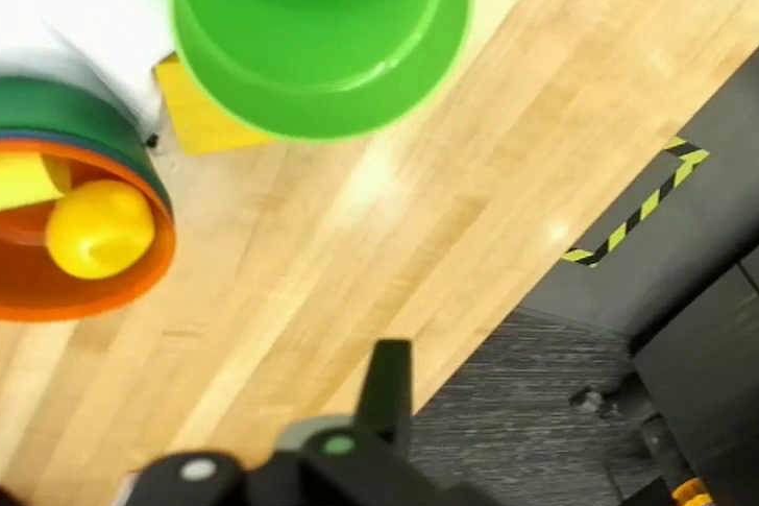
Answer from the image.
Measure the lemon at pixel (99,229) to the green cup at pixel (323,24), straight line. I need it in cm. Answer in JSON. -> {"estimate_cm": 16.6}
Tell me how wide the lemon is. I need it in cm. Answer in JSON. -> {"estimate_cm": 5.2}
